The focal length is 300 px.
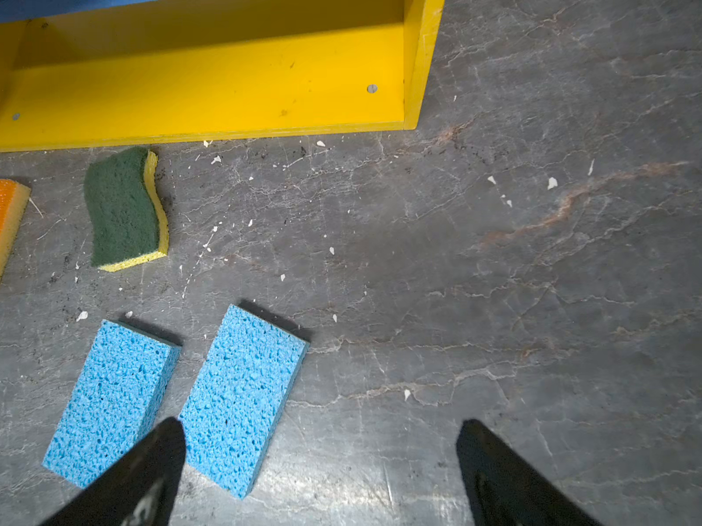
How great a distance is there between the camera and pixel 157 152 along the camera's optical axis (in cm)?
30.5

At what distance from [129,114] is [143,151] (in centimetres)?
6.2

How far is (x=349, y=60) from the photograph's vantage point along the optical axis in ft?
0.98

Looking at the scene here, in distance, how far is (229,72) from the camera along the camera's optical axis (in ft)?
1.00

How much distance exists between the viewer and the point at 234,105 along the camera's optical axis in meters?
0.30

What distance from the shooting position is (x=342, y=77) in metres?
0.29

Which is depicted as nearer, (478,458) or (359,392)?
(478,458)

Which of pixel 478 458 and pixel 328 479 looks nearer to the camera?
pixel 478 458

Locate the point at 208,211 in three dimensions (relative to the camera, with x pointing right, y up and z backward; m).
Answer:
(-0.146, 0.048, -0.286)

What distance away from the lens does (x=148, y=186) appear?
0.28 meters

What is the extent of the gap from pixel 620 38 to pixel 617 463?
1.103 ft

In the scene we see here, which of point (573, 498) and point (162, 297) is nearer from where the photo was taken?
point (573, 498)

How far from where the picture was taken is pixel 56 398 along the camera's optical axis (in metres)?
0.25

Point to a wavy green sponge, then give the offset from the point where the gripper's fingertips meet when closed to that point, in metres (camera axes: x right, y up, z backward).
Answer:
(124, 210), offset (-0.212, 0.099, -0.172)

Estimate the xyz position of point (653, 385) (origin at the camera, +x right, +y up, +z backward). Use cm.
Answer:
(21.5, -8.2, -23.2)

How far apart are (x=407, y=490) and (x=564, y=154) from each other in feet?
0.95

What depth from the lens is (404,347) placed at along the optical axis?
0.809 feet

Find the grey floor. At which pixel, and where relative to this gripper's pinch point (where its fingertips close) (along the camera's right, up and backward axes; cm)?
[558,274], offset (17.2, 4.2, -15.7)

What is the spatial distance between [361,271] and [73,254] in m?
0.30
